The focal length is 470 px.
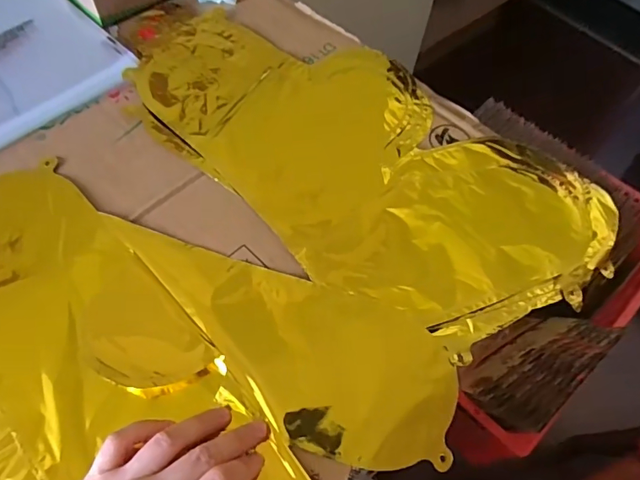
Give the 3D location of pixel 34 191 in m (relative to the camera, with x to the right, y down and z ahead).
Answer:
(-0.233, -0.039, 0.375)

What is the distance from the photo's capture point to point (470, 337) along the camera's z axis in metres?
0.338

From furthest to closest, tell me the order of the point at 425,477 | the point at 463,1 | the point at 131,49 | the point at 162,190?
the point at 463,1 > the point at 425,477 > the point at 131,49 > the point at 162,190

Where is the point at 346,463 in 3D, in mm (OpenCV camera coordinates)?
(17, 141, 291)

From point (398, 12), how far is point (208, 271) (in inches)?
40.79

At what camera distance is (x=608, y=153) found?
196.3 cm

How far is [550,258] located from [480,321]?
0.079m

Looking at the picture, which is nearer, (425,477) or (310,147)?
(310,147)

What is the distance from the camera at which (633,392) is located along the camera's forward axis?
144.5cm

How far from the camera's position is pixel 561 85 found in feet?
6.361

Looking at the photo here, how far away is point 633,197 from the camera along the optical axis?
74.1 cm

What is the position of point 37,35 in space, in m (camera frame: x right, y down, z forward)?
(-0.300, -0.216, 0.497)

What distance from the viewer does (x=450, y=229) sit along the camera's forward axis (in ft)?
1.246

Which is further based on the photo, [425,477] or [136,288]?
[425,477]

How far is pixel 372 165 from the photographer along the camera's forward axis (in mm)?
407

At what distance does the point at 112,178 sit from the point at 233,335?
174mm

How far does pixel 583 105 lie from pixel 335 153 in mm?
1881

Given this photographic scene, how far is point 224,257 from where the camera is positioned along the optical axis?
353 mm

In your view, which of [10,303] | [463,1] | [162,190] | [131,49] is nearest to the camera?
[10,303]

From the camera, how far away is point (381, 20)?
1.171 metres

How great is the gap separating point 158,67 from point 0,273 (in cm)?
23.9

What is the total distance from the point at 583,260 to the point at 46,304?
0.400 meters

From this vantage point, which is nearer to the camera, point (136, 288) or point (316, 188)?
point (136, 288)
